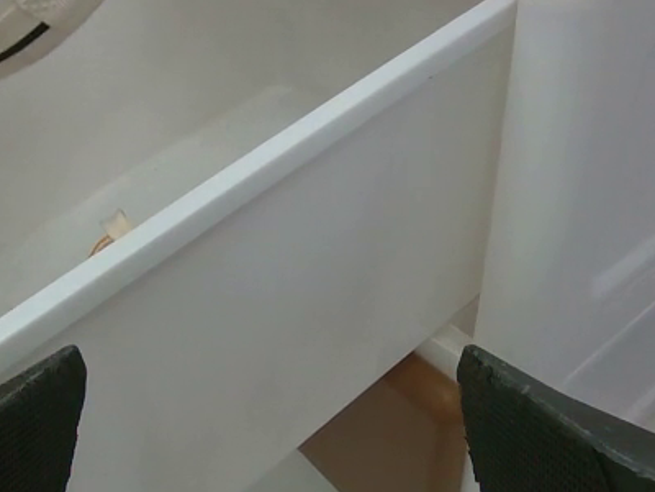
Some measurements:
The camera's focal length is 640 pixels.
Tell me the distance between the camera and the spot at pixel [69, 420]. The camera sees the spot at pixel [69, 420] at a depth of 13.1cm.
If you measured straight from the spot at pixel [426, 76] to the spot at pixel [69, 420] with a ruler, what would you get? Between the spot at pixel [426, 76] and the spot at pixel [69, 420], the distance is 13.7cm.
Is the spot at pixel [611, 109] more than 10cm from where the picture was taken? yes
